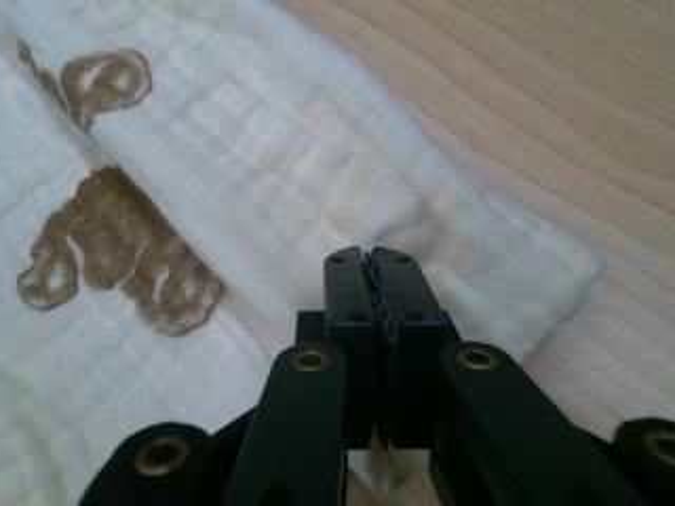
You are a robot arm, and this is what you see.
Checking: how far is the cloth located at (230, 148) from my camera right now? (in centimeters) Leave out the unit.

12.9

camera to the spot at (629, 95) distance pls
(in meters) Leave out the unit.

0.135

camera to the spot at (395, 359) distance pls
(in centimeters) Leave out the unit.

7.4

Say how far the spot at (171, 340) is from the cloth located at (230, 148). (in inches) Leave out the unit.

2.2

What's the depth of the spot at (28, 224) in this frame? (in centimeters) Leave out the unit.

13.7

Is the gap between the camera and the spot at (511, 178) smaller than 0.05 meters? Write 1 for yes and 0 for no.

0

